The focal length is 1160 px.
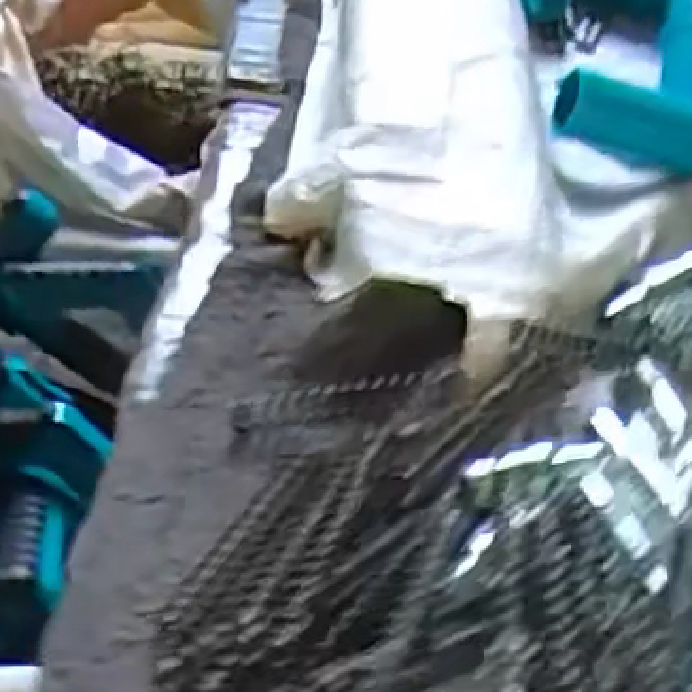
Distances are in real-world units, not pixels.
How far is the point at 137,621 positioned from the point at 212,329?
0.380 ft

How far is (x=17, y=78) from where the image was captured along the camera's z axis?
33.51 inches

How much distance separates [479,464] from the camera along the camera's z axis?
0.353 m

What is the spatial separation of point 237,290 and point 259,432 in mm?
65

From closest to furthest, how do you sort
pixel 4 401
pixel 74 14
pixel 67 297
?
pixel 4 401 → pixel 67 297 → pixel 74 14

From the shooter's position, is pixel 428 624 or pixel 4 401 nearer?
pixel 428 624

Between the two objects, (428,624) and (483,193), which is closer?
(428,624)

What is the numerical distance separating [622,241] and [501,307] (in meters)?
0.074

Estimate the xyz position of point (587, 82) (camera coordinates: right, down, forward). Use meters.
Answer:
(0.096, -0.105, 0.454)

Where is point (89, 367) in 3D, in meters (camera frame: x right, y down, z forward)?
(-0.204, 0.017, 0.929)

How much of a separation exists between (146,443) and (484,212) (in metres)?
0.138

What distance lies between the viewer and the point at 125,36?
116.2cm

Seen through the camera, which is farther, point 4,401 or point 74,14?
point 74,14

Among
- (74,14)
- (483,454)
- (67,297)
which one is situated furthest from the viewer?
(74,14)

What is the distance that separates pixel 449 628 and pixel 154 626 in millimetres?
82

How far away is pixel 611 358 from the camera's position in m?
0.396

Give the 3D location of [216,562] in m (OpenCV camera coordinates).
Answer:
(-0.037, 0.062, 0.339)

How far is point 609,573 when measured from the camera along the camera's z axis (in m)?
0.330

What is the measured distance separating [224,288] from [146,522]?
101 mm

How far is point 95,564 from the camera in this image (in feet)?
1.109

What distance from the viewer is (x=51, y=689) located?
0.313m

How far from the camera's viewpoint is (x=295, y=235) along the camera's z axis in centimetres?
43.2

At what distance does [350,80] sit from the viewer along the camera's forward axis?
453 mm
